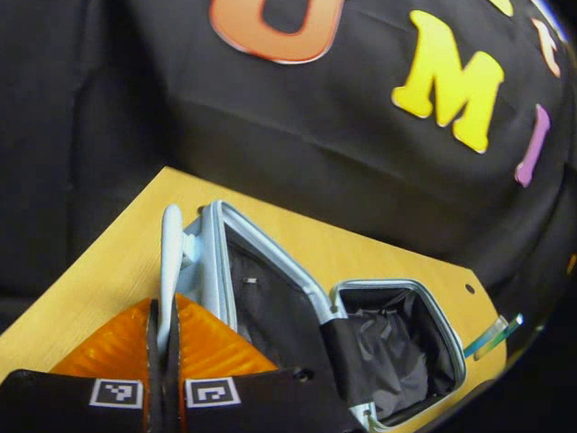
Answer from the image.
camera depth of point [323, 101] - 57.7 cm
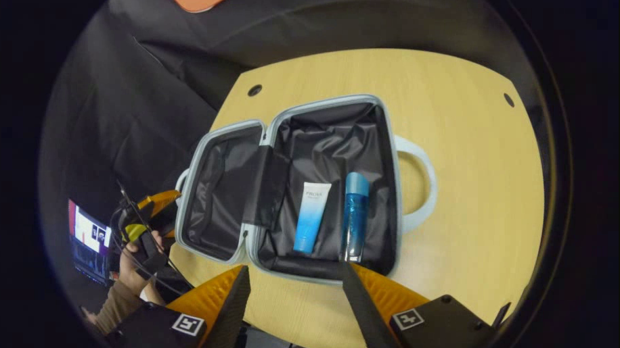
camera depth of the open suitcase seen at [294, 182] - 41.1 cm
